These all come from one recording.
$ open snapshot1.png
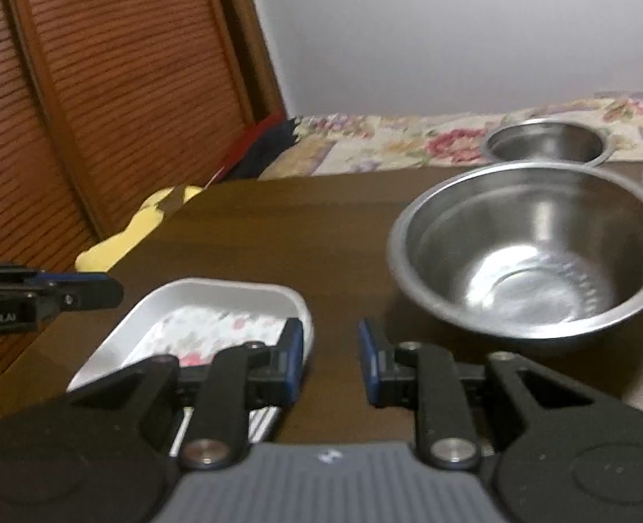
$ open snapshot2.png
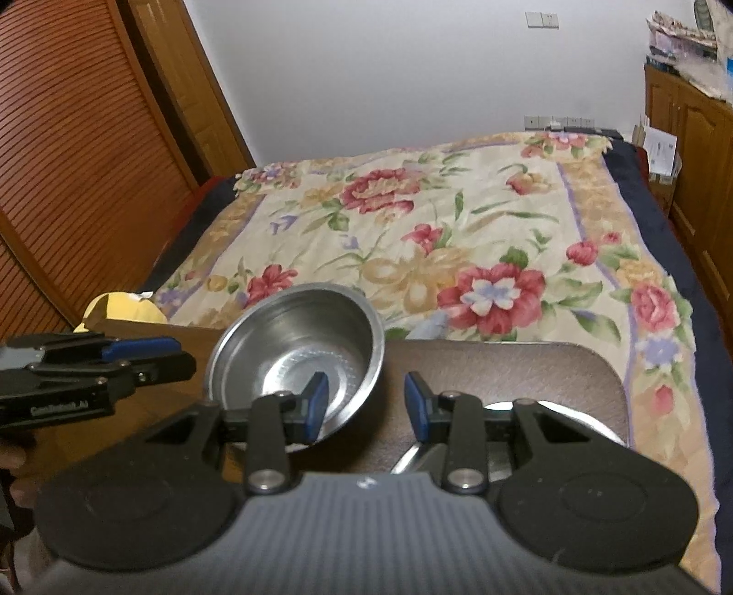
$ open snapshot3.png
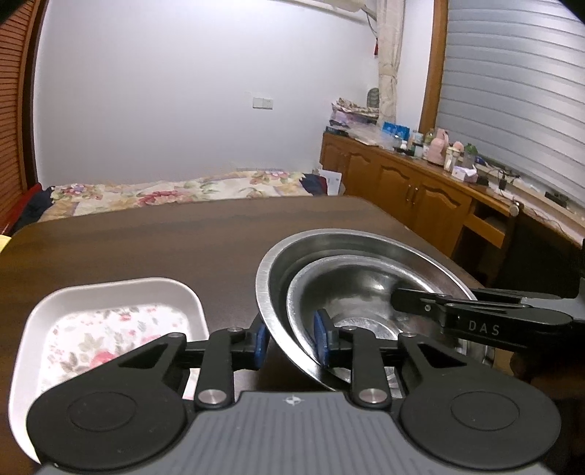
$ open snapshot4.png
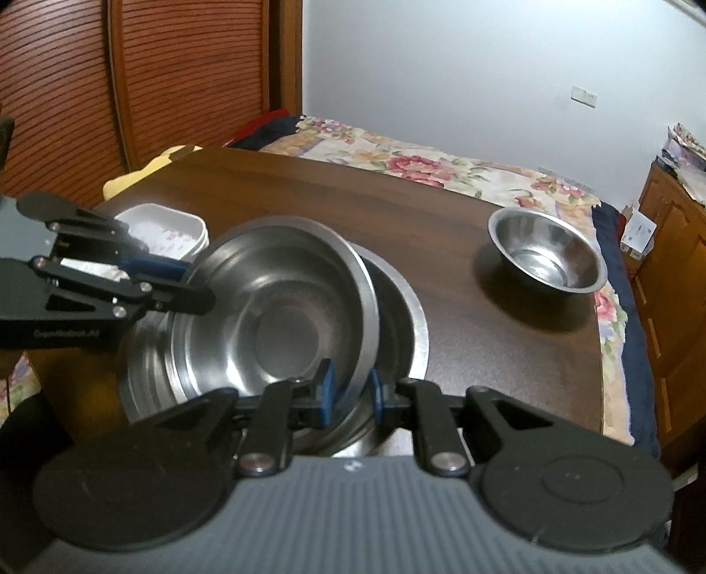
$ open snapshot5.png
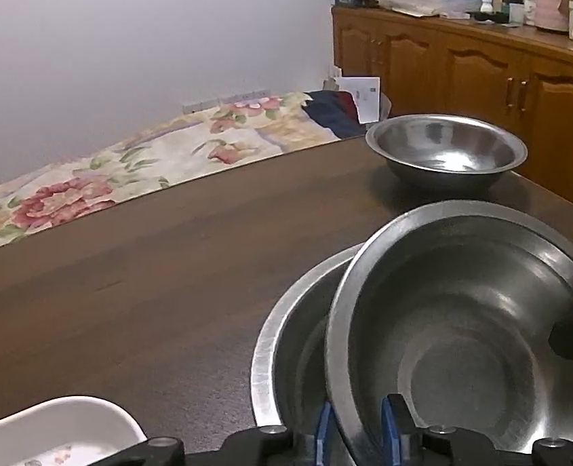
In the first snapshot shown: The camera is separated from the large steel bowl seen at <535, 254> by 1 ft.
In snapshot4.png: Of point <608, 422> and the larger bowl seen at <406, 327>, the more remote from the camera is point <608, 422>.
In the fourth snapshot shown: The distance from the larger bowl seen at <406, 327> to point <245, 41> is 5 ft.
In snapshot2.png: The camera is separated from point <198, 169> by 4 ft.
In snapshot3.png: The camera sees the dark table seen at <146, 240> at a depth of 1 ft.
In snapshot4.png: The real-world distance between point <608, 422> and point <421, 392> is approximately 2 ft.
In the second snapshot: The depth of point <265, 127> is 6 ft.
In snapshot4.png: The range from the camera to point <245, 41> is 3 ft.
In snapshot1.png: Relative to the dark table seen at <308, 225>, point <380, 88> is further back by 6 ft.
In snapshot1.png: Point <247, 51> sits 4 ft from the camera.
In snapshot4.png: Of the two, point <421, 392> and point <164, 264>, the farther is point <164, 264>.
